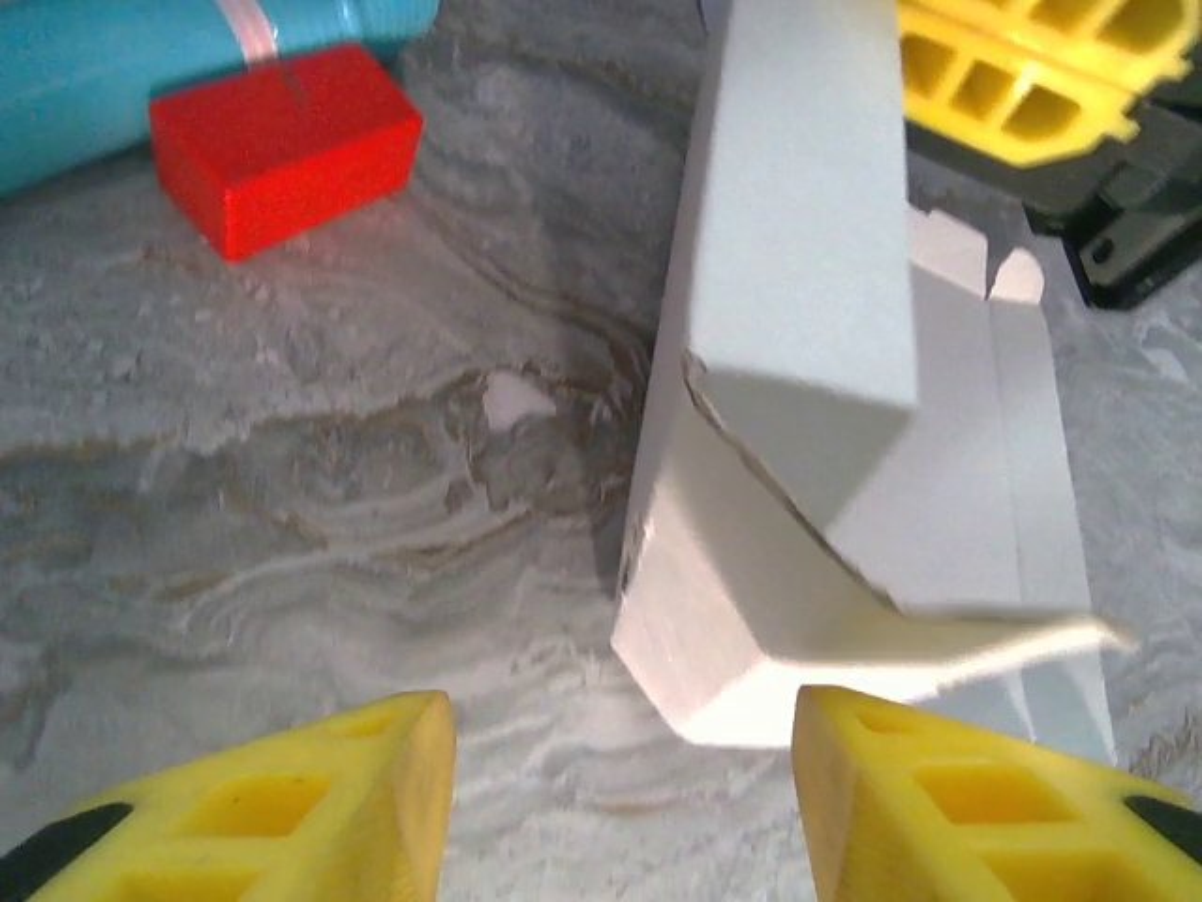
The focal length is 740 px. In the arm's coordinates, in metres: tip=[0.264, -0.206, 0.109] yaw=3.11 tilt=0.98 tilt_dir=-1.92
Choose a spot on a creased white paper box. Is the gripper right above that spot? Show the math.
Creased white paper box: at (846, 399)
Spot straight below the gripper: (451, 768)
Gap right in the image: about 0.014 m
Gap up in the image: about 0.033 m
Image right, in the arm's axes = (cos(yaw), sin(yaw)) = (cos(3.11), sin(3.11)) = (-1.000, 0.032)
Image up, in the arm's axes = (-sin(yaw), cos(yaw)) = (-0.032, -1.000)
Move = gap right * image right + gap up * image up = 0.014 * (-1.000, 0.032) + 0.033 * (-0.032, -1.000) = (-0.015, -0.033) m
Target = tip + move = (0.264, -0.206) + (-0.015, -0.033) = (0.249, -0.239) m
Distance to move = sqrt((-0.015)^2 + (-0.033)^2) = 0.036 m
Lined up (within 0.02 m)? 0.036 >= 0.02, so no
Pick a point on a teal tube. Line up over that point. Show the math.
Teal tube: at (85, 64)
Spot straight below the gripper: (451, 768)
Gap right in the image: about -0.105 m
Gap up in the image: about 0.140 m
Image right, in the arm's axes = (cos(yaw), sin(yaw)) = (cos(3.11), sin(3.11)) = (-1.000, 0.032)
Image up, in the arm's axes = (-sin(yaw), cos(yaw)) = (-0.032, -1.000)
Move = gap right * image right + gap up * image up = -0.105 * (-1.000, 0.032) + 0.140 * (-0.032, -1.000) = (0.101, -0.143) m
Target = tip + move = (0.264, -0.206) + (0.101, -0.143) = (0.365, -0.349) m
Distance to move = sqrt(0.101^2 + (-0.143)^2) = 0.175 m
Already lined up (within 0.02 m)? 0.175 >= 0.02, so no
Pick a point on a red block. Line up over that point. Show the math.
Red block: at (273, 149)
Spot straight below the gripper: (451, 768)
Gap right in the image: about -0.065 m
Gap up in the image: about 0.135 m
Image right, in the arm's axes = (cos(yaw), sin(yaw)) = (cos(3.11), sin(3.11)) = (-1.000, 0.032)
Image up, in the arm's axes = (-sin(yaw), cos(yaw)) = (-0.032, -1.000)
Move = gap right * image right + gap up * image up = -0.065 * (-1.000, 0.032) + 0.135 * (-0.032, -1.000) = (0.061, -0.137) m
Target = tip + move = (0.264, -0.206) + (0.061, -0.137) = (0.325, -0.343) m
Distance to move = sqrt(0.061^2 + (-0.137)^2) = 0.150 m
Already lined up (within 0.02 m)? 0.150 >= 0.02, so no
